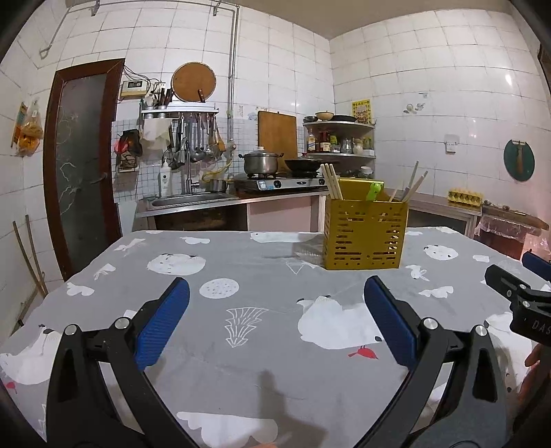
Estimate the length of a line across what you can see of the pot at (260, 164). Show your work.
True size ≈ 16.5 cm
Edges: (260, 150), (261, 174)
Apparent size = √((261 − 260)² + (174 − 150)²) = 24 px
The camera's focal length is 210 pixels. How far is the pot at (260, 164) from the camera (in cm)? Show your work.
Distance = focal length × true size ÷ apparent size = 210 × 16.5 ÷ 24 = 144.4 cm
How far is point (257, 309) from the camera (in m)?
0.265
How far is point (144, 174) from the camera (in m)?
1.312
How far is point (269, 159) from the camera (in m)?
1.431
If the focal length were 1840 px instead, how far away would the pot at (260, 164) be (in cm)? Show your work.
Distance = focal length × true size ÷ apparent size = 1840 × 16.5 ÷ 24 = 1265.0 cm
